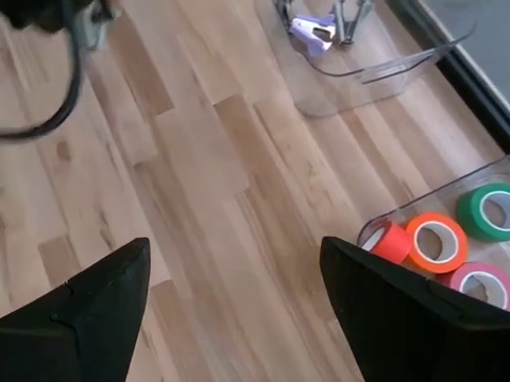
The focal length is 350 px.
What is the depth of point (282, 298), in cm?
37.1
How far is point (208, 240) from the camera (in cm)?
39.4
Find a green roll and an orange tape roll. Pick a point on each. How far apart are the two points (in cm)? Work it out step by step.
Green roll: at (503, 194), depth ≈ 35.6 cm
Orange tape roll: at (434, 222), depth ≈ 35.3 cm
Gap across the image ≈ 8.0 cm
Depth gap = 35.6 − 35.3 = 0.3 cm
Total distance = √(gap across the image² + depth gap²) = √(8.0² + 0.3²) = 8.0 cm
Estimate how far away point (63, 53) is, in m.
0.478
